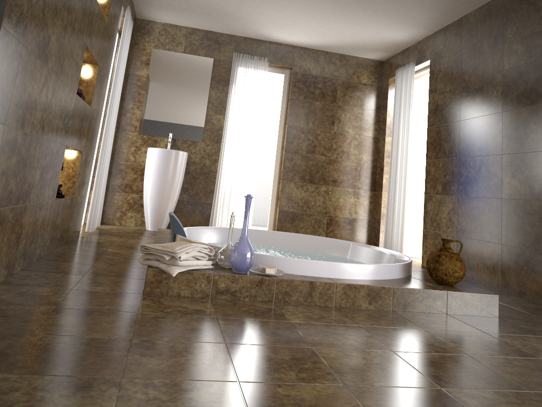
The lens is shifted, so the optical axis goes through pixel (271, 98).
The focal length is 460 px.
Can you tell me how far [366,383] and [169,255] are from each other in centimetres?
118

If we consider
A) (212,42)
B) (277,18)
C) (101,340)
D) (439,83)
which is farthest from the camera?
(212,42)

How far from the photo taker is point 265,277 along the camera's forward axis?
2.40 meters

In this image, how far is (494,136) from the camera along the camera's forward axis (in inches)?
153

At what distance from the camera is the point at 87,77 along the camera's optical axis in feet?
12.3

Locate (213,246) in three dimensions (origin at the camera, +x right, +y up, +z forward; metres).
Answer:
(-0.35, -0.90, 2.76)

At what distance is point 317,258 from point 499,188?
1.59 meters

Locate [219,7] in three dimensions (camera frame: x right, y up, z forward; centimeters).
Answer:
(-58, 101, 510)

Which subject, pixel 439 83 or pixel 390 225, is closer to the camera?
pixel 439 83

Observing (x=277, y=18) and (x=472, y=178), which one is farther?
(x=277, y=18)

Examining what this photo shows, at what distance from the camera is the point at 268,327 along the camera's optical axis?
1943 millimetres

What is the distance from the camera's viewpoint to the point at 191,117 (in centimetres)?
564

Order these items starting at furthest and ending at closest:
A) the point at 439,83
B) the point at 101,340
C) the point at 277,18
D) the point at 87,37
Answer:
the point at 277,18 → the point at 439,83 → the point at 87,37 → the point at 101,340

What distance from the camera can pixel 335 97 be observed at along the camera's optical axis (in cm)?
610

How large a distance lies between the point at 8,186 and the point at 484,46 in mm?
3907

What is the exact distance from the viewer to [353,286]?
2.49 metres

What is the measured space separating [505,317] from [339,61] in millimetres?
3991

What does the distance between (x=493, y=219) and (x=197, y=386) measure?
3.19m

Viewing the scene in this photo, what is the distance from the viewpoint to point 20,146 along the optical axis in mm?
2183

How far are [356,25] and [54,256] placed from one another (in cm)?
372

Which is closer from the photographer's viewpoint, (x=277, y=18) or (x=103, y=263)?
(x=103, y=263)

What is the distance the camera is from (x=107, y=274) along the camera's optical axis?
2604 millimetres

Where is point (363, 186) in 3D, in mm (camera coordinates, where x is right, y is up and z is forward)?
(1211, -1147, 5962)
